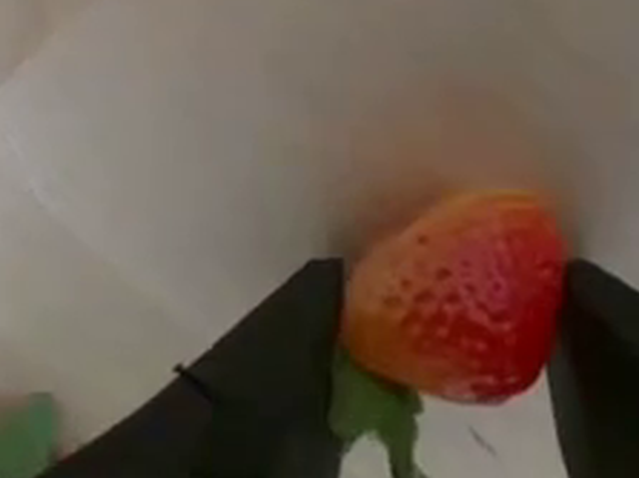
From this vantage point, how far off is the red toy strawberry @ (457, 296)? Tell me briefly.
About 3.8 inches from the camera.
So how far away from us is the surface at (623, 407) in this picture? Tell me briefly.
Somewhere near 3.2 inches.
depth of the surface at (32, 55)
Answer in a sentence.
It's about 3.9 inches away.
